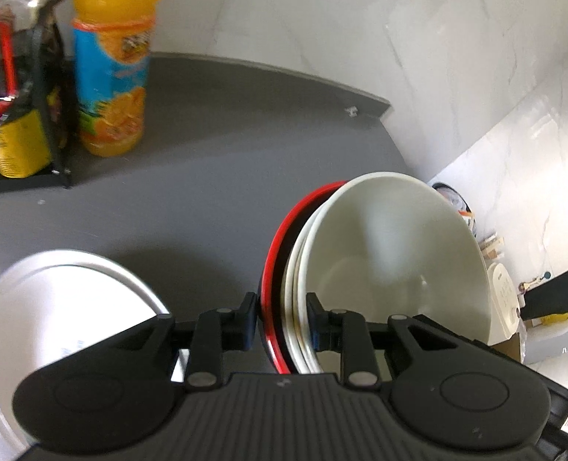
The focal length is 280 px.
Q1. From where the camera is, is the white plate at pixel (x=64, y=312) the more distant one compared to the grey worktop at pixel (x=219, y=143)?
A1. No.

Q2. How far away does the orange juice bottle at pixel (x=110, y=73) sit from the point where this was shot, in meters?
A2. 0.163 meters.

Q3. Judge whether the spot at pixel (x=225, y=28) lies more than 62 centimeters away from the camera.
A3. No.

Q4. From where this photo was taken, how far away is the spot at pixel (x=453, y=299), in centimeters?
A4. 17.3 centimeters.

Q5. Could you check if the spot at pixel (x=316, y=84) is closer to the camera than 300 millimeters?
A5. No.

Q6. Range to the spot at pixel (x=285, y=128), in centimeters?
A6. 39.6 centimeters.

